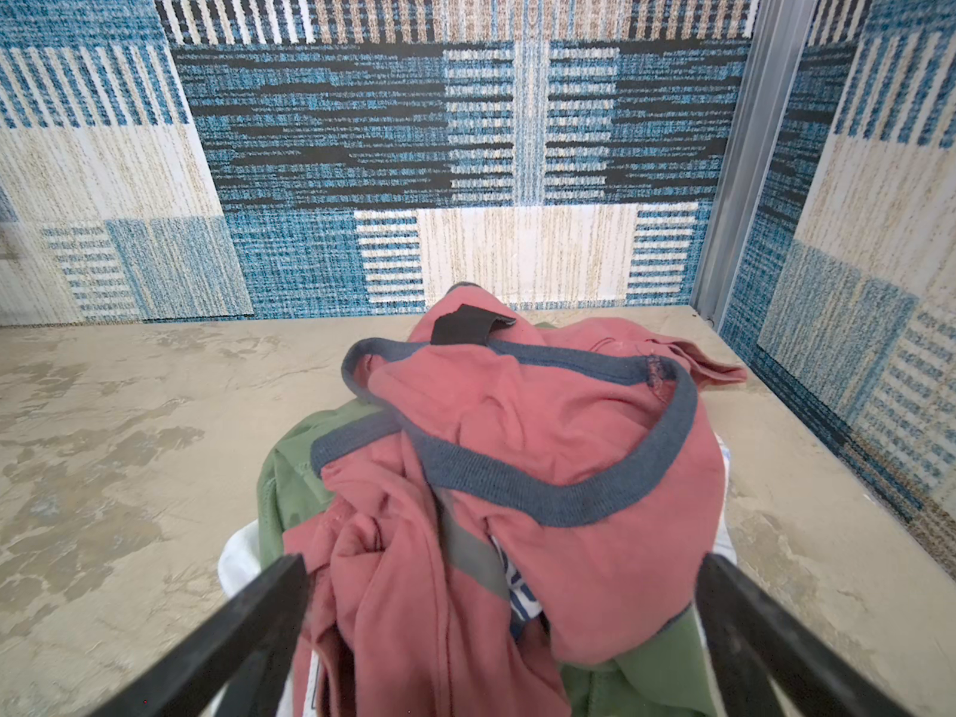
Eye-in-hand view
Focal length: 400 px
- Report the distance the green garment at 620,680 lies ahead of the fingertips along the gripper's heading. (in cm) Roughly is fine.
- 2 cm.
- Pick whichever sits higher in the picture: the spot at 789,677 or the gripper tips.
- The gripper tips.
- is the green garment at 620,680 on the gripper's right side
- Yep.
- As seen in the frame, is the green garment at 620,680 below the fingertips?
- Yep.
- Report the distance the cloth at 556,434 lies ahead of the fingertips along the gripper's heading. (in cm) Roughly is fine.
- 8 cm.
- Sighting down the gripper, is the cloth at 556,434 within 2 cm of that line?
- Nope.
